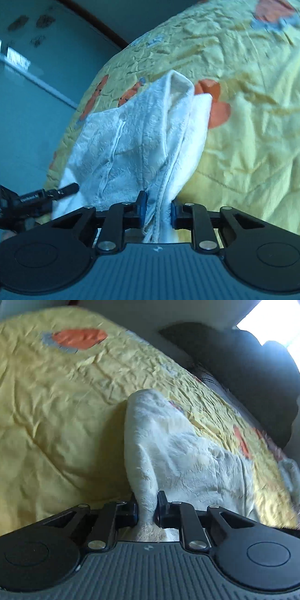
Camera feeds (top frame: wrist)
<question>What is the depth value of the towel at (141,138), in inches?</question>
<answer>~6.8in</answer>
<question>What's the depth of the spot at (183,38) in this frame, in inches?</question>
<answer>~12.7in</answer>
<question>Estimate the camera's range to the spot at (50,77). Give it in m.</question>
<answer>~0.930m</answer>
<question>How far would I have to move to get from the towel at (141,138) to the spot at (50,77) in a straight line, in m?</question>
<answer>~1.100m</answer>
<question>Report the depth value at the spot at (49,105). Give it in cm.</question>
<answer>~90.8cm</answer>
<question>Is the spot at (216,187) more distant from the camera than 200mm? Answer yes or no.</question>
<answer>No</answer>
